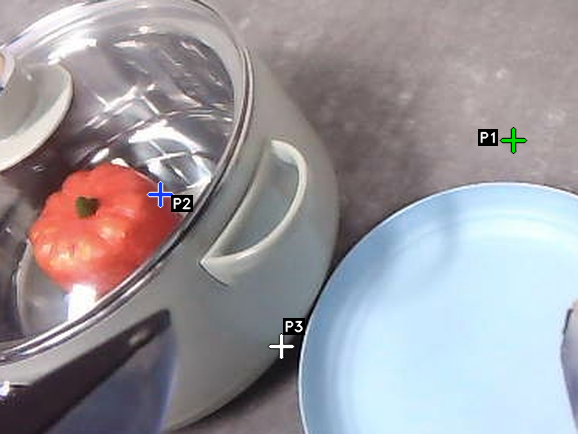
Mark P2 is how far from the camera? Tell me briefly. Mark P2 sits about 16.2 in away.
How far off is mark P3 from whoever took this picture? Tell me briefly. Looks like 15.4 in.
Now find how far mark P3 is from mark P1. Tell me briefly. Best guess: 7.6 in.
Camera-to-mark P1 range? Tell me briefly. Its depth is about 16.9 in.
